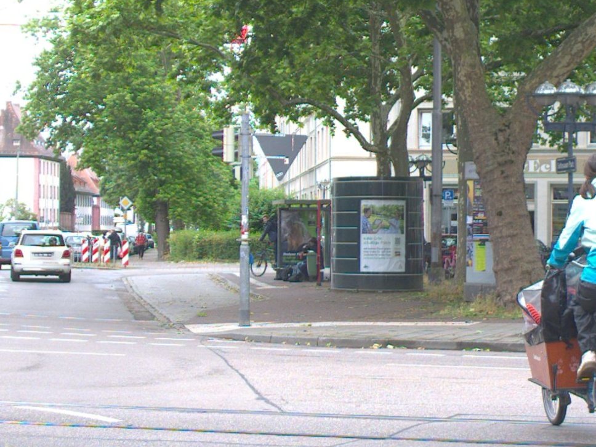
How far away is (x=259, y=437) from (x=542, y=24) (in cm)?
3951

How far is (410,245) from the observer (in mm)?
50102

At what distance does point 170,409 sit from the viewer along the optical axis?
15.2 meters

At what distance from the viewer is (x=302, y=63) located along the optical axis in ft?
192

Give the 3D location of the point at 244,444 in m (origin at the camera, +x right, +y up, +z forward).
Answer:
(-0.33, -1.34, 12.92)

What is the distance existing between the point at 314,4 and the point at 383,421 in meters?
43.1

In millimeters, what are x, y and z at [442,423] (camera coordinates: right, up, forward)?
(985, -1352, 14371)

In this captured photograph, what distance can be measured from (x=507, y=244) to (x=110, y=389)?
24.4 m

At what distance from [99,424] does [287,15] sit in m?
38.8

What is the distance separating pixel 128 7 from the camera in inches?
2186

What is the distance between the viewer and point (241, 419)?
47.9 feet

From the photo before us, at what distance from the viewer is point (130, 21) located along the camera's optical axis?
5764 cm

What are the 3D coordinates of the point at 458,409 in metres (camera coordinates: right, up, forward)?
(1.20, -1.37, 15.74)

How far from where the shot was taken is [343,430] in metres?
14.0

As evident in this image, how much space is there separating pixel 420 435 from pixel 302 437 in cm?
80

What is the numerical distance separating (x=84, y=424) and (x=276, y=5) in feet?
129

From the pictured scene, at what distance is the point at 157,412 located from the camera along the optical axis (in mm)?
15043

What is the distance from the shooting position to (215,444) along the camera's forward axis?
1288 centimetres
